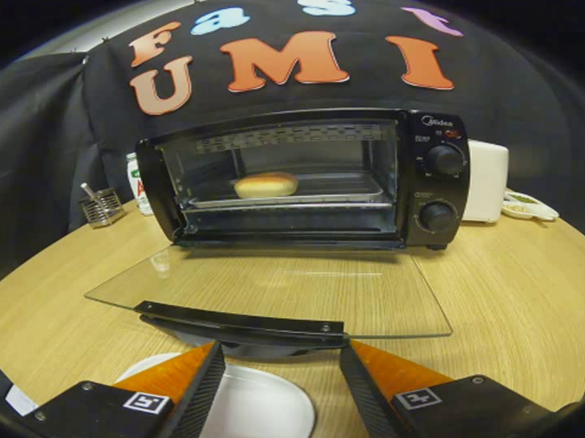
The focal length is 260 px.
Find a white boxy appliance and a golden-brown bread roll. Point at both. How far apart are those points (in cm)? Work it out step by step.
White boxy appliance: at (486, 181), depth ≈ 26.6 cm
Golden-brown bread roll: at (266, 186), depth ≈ 30.3 cm
Difference in the image plane ≈ 30.7 cm
Depth difference = 30.3 − 26.6 = 3.7 cm
Total distance = √(difference in the image plane² + depth difference²) = √(30.7² + 3.7²) = 30.9 cm
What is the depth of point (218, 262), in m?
0.334
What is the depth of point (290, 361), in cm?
18.5
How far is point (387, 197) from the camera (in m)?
0.264
